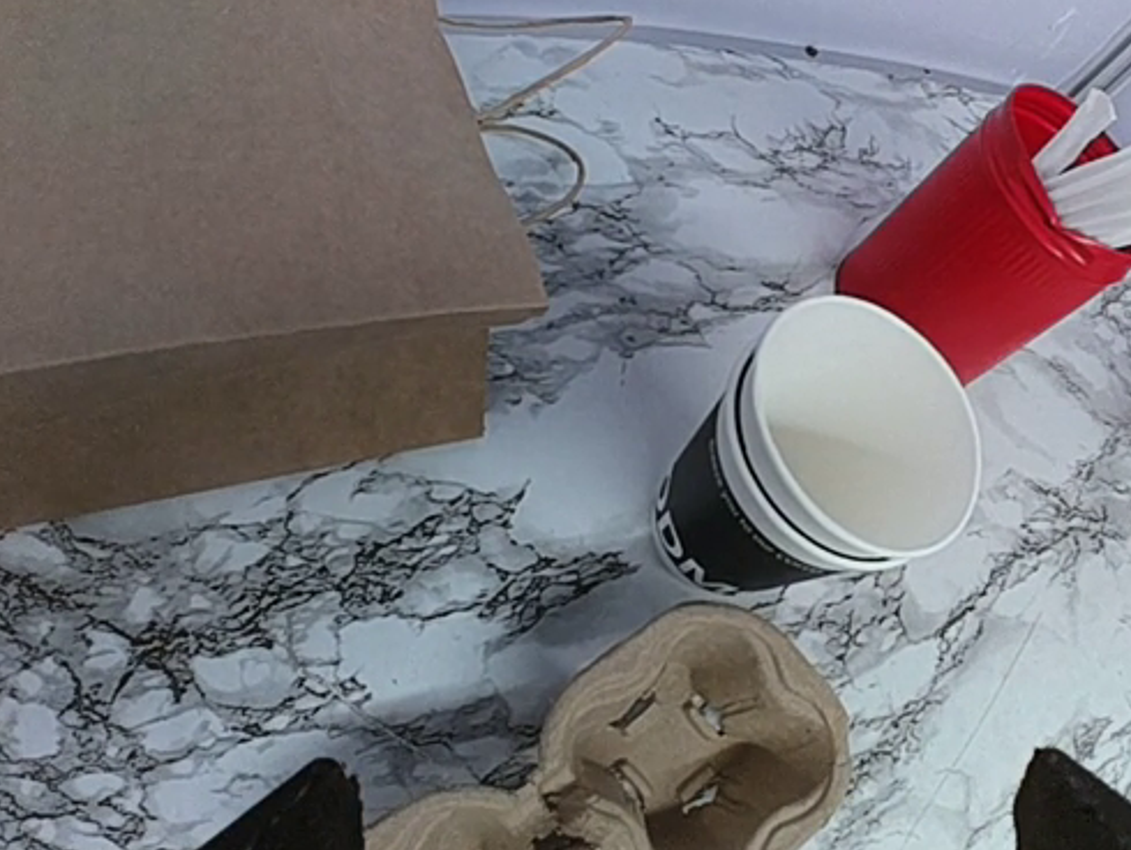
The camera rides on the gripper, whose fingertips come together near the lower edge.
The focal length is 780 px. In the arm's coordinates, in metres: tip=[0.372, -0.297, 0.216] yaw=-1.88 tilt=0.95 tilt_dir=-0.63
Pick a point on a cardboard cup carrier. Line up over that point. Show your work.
Cardboard cup carrier: at (642, 784)
Spot straight below the gripper: (471, 772)
Offset right in the image ≈ 0.067 m
Offset up in the image ≈ -0.003 m
Image right, in the arm's axes = (cos(yaw), sin(yaw)) = (cos(-1.88), sin(-1.88)) = (-0.304, -0.953)
Image up, in the arm's axes = (-sin(yaw), cos(yaw)) = (0.953, -0.304)
Move = offset right · image right + offset up · image up = 0.067 · (-0.304, -0.953) + (-0.003) · (0.953, -0.304) = (-0.023, -0.063) m
New position = tip + move = (0.372, -0.297) + (-0.023, -0.063) = (0.349, -0.360) m
Distance to move = √((-0.023)² + (-0.063)²) = 0.067 m
Lined up to begin with (within 0.02 m)? 0.067 ≥ 0.02, so no
